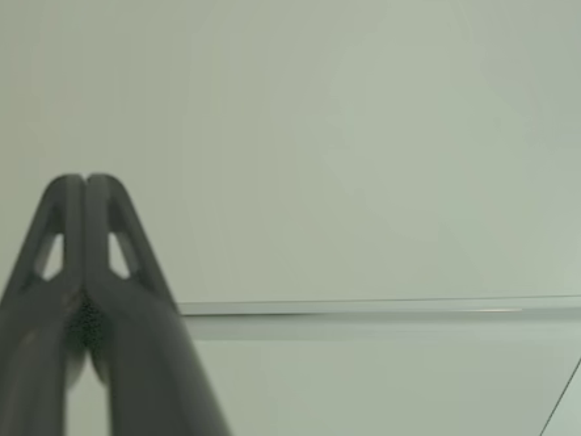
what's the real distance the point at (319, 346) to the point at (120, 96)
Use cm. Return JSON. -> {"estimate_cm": 48.7}
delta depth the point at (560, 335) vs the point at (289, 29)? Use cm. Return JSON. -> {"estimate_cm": 38.2}
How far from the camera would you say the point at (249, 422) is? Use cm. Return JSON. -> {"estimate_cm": 106.9}
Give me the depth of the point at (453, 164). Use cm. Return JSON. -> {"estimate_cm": 83.9}
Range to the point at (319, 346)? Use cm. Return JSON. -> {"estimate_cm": 97.9}
